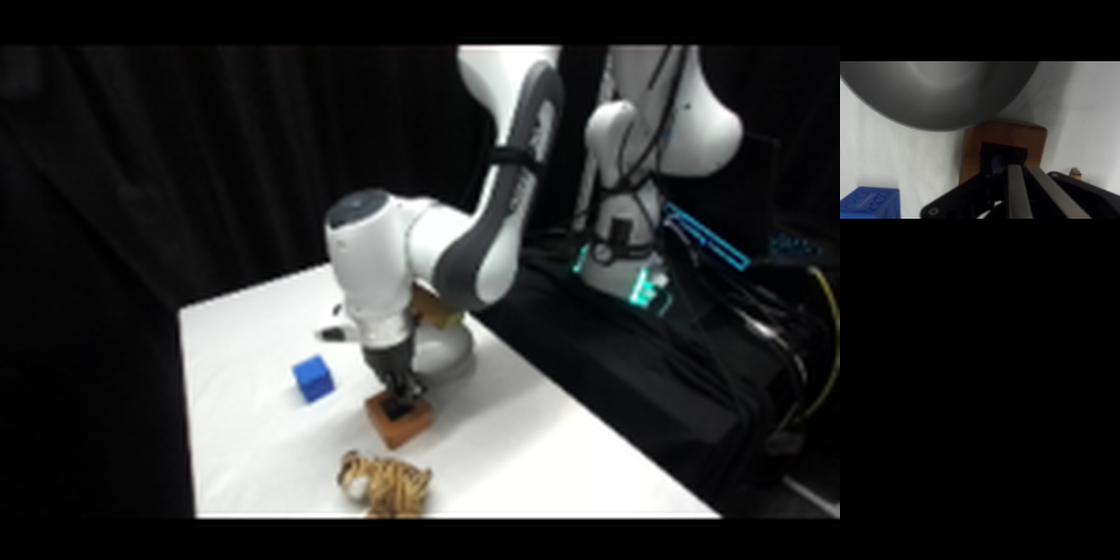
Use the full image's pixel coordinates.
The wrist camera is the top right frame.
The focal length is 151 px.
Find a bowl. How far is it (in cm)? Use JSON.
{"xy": [940, 94], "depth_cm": 17.9}
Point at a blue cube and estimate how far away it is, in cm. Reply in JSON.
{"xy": [868, 203], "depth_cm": 18.6}
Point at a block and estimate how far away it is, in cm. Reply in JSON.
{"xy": [1004, 144], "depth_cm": 16.6}
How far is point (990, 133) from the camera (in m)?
0.162
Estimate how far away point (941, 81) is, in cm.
18.1
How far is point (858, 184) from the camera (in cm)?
21.2
